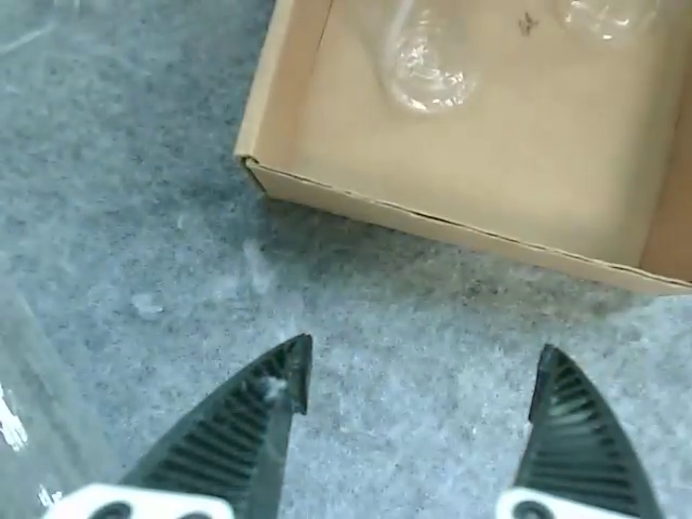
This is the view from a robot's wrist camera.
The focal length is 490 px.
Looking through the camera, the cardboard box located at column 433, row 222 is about 6 in away.
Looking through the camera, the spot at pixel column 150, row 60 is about 8 in away.
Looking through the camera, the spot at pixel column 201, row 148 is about 7 in away.
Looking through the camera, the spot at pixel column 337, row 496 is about 7 in away.
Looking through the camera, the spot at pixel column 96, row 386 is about 7 in away.
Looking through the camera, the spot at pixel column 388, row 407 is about 7 in away.
